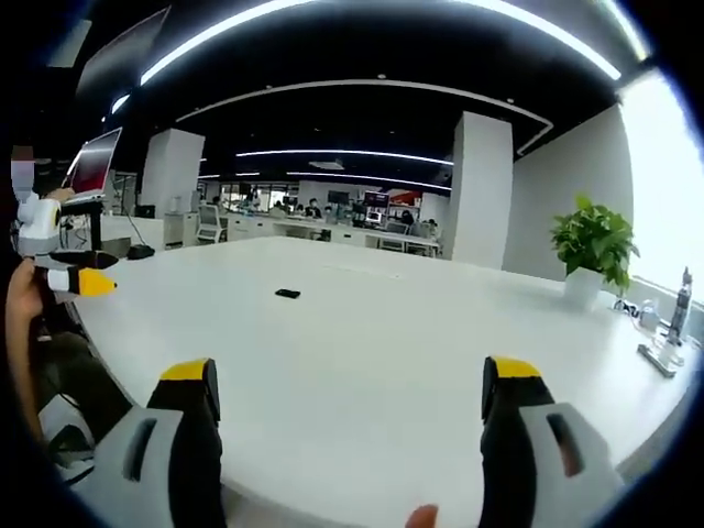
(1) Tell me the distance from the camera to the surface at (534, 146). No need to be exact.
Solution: 8 feet
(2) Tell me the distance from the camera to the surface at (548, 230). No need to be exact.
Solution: 8 feet
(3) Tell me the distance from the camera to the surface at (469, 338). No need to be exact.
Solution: 1 foot
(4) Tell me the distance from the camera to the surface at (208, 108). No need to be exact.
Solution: 9 feet
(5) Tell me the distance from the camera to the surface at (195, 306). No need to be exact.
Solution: 1 foot
